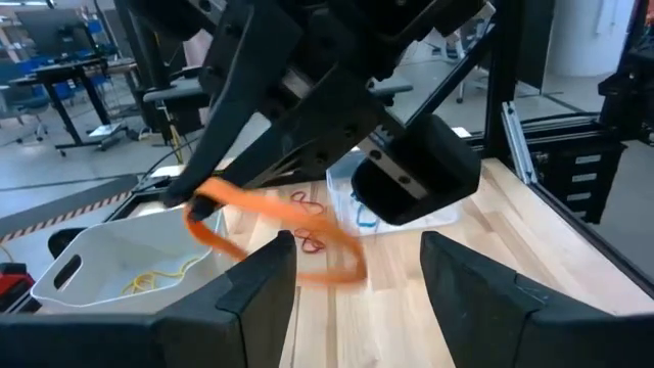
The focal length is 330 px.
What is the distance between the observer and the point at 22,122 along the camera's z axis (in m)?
4.784

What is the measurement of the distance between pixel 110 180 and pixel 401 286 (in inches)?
136.00

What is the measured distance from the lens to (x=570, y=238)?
1.367ft

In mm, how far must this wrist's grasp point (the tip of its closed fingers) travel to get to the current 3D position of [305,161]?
64

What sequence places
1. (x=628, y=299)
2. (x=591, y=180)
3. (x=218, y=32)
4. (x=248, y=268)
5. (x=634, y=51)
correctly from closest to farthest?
(x=248, y=268) < (x=218, y=32) < (x=628, y=299) < (x=634, y=51) < (x=591, y=180)

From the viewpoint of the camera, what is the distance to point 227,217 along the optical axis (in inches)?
22.71

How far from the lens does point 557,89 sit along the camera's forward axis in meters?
3.522

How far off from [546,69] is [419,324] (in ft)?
13.771

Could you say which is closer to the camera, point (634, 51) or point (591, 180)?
point (634, 51)

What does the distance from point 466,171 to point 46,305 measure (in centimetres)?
43.5

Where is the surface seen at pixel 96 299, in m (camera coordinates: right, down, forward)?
(-0.307, 0.147, 0.431)

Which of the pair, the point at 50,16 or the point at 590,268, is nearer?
the point at 590,268

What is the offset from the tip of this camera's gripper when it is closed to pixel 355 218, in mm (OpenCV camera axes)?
(28, 28, 396)

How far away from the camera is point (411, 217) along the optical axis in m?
0.180

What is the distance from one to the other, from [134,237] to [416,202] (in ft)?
1.464

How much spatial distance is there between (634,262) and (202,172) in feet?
1.561

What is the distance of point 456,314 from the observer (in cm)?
8.2

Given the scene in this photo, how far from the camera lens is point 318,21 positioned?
135mm

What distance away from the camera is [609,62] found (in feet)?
11.426

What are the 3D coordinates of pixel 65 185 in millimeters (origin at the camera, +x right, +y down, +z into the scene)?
(-2524, -16, 3132)

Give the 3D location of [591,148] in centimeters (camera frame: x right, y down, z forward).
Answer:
(49.4, -7.3, 61.9)

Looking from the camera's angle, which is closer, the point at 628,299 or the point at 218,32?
the point at 218,32

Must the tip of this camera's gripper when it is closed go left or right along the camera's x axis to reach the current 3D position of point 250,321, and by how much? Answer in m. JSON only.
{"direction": "left", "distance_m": 0.025}

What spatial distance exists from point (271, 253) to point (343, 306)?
0.311 m

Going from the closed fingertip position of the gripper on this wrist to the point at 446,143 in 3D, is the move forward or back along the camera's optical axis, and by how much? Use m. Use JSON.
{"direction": "forward", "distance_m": 0.037}

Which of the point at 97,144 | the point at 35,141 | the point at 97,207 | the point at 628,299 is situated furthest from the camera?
the point at 35,141

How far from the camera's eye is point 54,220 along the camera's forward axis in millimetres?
2542
